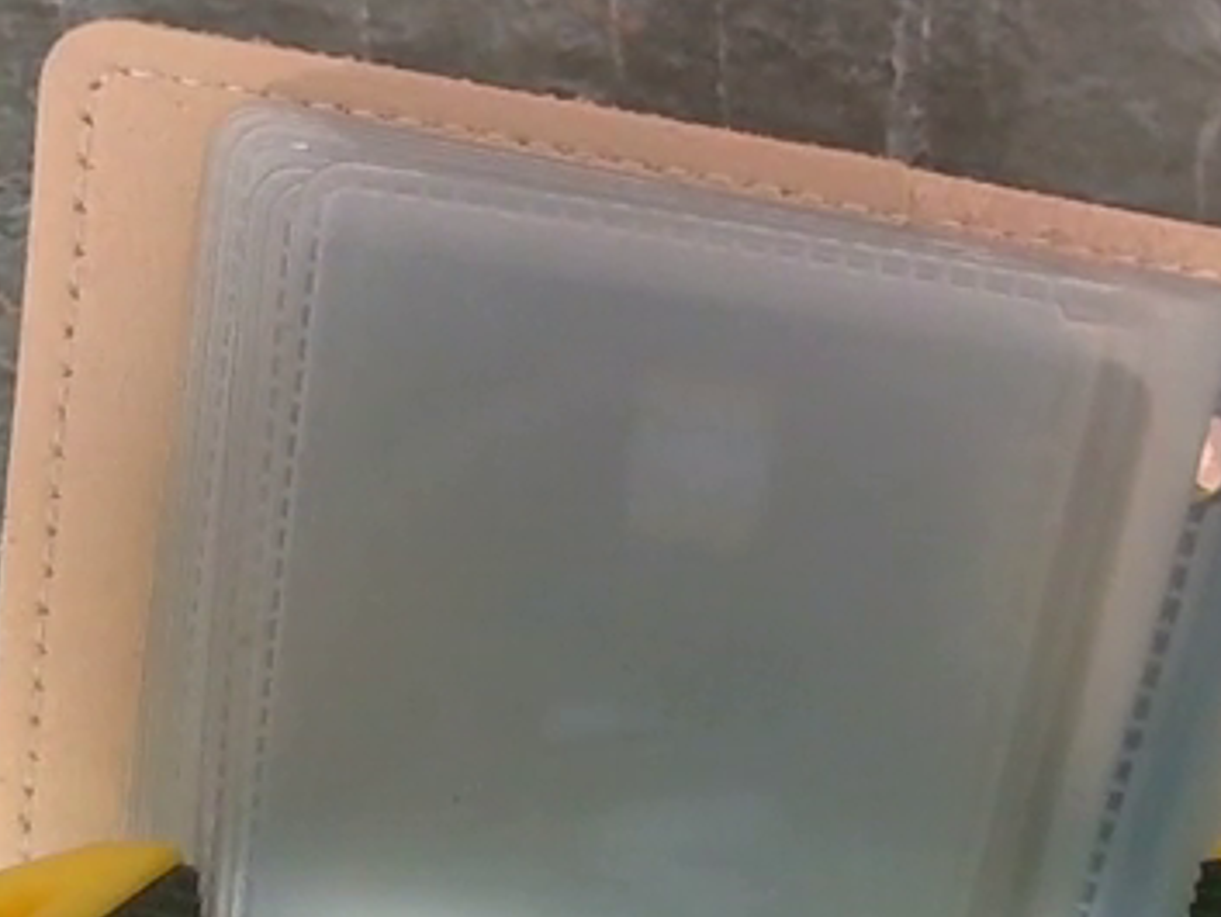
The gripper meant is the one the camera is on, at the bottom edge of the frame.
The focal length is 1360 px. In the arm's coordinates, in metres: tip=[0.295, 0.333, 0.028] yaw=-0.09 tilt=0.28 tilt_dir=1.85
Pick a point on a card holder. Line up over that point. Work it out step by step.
Card holder: pixel (707, 617)
Where the gripper would land: (690, 902)
Error right in the picture ≈ 0.001 m
Error up in the picture ≈ 0.021 m
Picture right, in the arm's axes = (cos(yaw), sin(yaw)) = (cos(-0.09), sin(-0.09)) = (0.996, -0.090)
Picture up, in the arm's axes = (-sin(yaw), cos(yaw)) = (0.090, 0.996)
Move = error right · picture right + error up · picture up = 0.001 · (0.996, -0.090) + 0.021 · (0.090, 0.996) = (0.003, 0.021) m
New position = tip + move = (0.295, 0.333) + (0.003, 0.021) = (0.298, 0.354) m
Length of the move = √(0.003² + 0.021²) = 0.021 m
Already lined up (within 0.02 m)? 0.021 ≥ 0.02, so no
